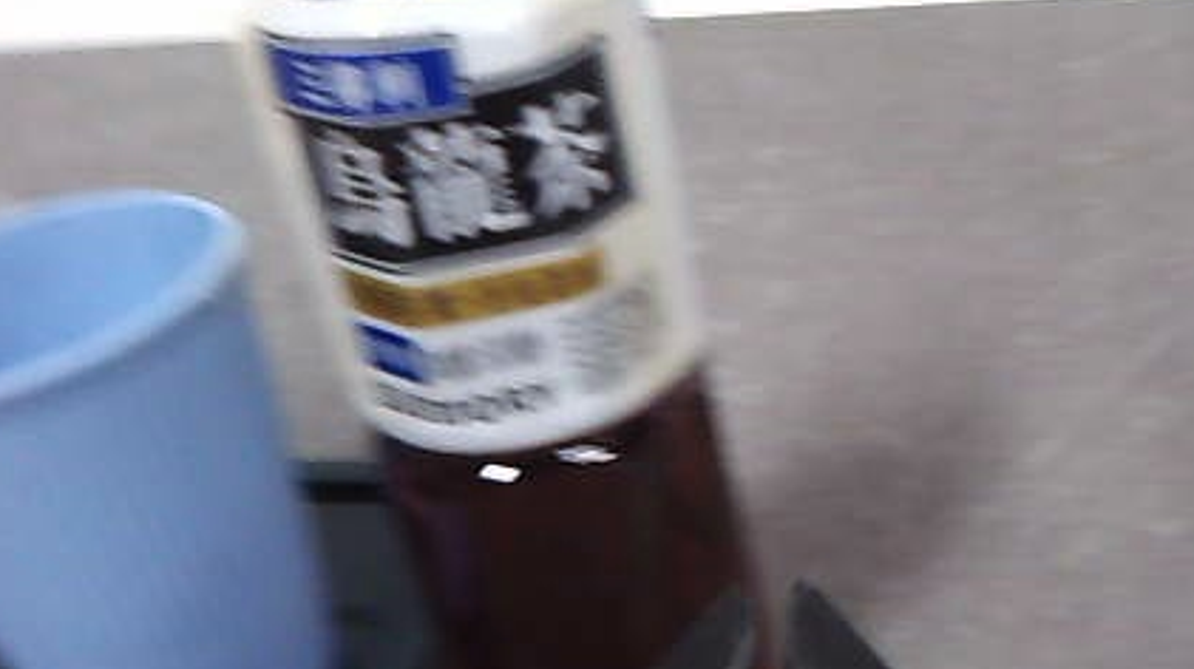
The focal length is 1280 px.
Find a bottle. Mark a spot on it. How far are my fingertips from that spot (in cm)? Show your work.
Where the fingertips would meet: pixel (773, 629), depth: about 12.3 cm
Bottle: pixel (466, 128), depth: about 18.3 cm
Forward = object depth - fingertip depth = 18.3 - 12.3 = 6.0 cm
Right of the fingertips: about -4.3 cm
Down from the fingertips: about -5.7 cm
Total distance = sqrt(forward^2 + right^2 + down^2) = sqrt(6.0^2 + (-4.3)^2 + (-5.7)^2) = 9.3 cm
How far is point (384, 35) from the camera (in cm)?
17.8
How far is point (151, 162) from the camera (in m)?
0.60
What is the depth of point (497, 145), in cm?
18.5
